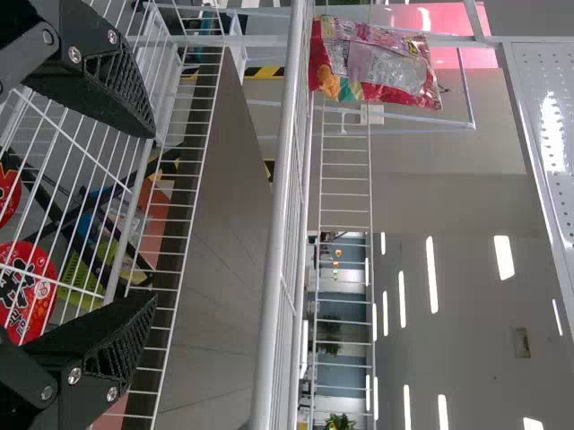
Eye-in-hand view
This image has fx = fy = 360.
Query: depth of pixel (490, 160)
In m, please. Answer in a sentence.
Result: The estimated depth of pixel (490, 160) from the camera is 1.620 m.
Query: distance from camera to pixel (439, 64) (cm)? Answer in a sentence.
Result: The distance from the camera to pixel (439, 64) is 189.0 cm.
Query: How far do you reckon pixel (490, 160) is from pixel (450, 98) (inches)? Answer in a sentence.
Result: A straight line from pixel (490, 160) to pixel (450, 98) would be 15.7 in long.
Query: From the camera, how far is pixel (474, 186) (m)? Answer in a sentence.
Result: Pixel (474, 186) has a depth from the camera of 1.698 m.
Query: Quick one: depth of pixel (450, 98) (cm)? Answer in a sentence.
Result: From the viewpoint of this photo, pixel (450, 98) is 178.8 cm away.
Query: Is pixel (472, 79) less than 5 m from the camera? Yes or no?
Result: yes
